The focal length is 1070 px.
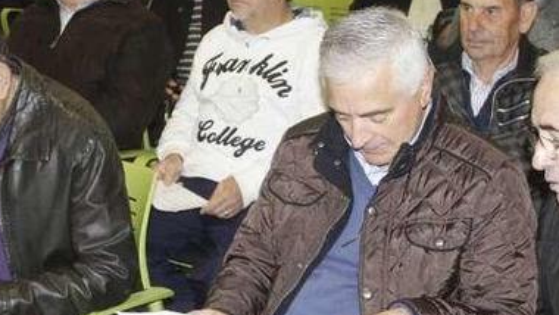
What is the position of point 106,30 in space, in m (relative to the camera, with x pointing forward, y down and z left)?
(3.69, -0.44, 0.60)

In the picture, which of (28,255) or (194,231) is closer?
(28,255)

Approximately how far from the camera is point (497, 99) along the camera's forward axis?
10.0 feet

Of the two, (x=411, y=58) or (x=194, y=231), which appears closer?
(x=411, y=58)

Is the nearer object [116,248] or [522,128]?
[116,248]

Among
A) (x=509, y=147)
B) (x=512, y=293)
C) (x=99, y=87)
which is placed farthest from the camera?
(x=99, y=87)

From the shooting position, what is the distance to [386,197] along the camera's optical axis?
2.09m

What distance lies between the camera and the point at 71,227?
235cm

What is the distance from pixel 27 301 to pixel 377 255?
0.74 metres

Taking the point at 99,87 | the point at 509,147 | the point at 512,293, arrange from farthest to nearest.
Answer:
the point at 99,87
the point at 509,147
the point at 512,293

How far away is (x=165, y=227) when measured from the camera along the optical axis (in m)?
3.26

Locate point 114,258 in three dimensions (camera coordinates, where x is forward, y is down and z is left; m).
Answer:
(2.33, 0.22, 0.36)

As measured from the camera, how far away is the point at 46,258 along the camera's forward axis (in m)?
2.37

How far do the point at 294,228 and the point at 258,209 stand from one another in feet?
0.37

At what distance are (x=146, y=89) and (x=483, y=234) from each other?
1.85 metres

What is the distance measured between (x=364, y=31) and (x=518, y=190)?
1.39 feet

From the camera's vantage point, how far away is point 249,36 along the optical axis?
331 cm

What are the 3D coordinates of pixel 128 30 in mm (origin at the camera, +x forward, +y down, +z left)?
(3673, -440, 521)

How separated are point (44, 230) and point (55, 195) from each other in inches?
3.5

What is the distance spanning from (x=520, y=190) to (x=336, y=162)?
369mm

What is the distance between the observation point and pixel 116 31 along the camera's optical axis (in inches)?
145

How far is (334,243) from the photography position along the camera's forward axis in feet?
7.19

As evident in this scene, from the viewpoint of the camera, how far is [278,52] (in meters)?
3.24
